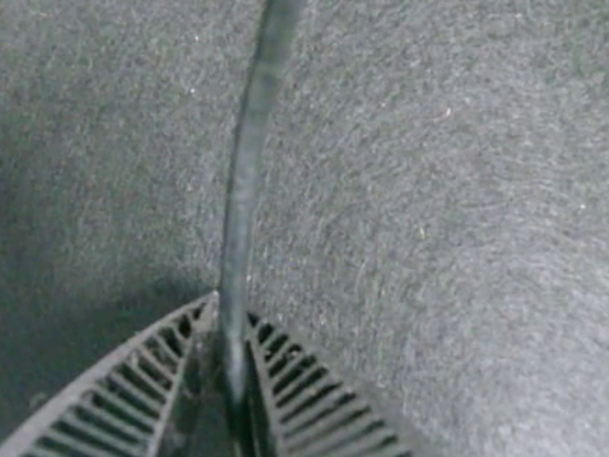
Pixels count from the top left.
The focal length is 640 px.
Distance (pixel (x=597, y=349), pixel (x=396, y=223)) (centimetres)	4.9
Distance (pixel (x=90, y=118), pixel (x=28, y=70)) (centimetres)	2.5
Distance (pixel (x=605, y=232), pixel (x=235, y=452)) (centimetres)	9.3
